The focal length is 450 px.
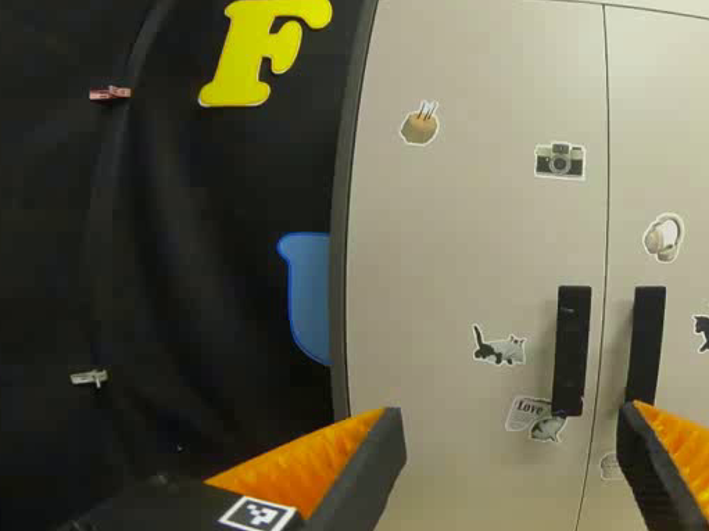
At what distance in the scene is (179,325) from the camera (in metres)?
0.96

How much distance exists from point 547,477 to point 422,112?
0.47 m

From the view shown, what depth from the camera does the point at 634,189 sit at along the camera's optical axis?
13.85 inches

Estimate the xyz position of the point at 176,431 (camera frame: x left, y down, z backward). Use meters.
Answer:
(0.490, 0.480, -1.008)

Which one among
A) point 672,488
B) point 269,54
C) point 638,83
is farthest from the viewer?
point 269,54

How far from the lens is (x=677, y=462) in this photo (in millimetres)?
90

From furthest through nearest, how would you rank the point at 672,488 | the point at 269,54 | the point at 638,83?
the point at 269,54 > the point at 638,83 > the point at 672,488

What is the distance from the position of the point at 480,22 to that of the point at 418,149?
173 millimetres

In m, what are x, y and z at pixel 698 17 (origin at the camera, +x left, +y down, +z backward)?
(-0.363, -0.317, -0.308)

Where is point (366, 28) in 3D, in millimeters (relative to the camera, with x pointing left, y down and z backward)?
(5, -288, -425)

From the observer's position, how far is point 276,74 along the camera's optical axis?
0.87 meters

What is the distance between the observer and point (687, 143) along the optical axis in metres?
0.33

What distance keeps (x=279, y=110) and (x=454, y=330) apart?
682 mm

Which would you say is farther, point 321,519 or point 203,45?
point 203,45

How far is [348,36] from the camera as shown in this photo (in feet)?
2.77

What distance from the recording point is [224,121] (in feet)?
2.94

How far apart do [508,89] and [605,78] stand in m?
0.10

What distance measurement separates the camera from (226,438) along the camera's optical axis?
1006mm

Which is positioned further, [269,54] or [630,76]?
[269,54]

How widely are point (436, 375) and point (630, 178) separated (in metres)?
0.29

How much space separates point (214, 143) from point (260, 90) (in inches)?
6.27

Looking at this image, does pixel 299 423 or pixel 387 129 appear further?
pixel 299 423

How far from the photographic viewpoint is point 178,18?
90.0cm
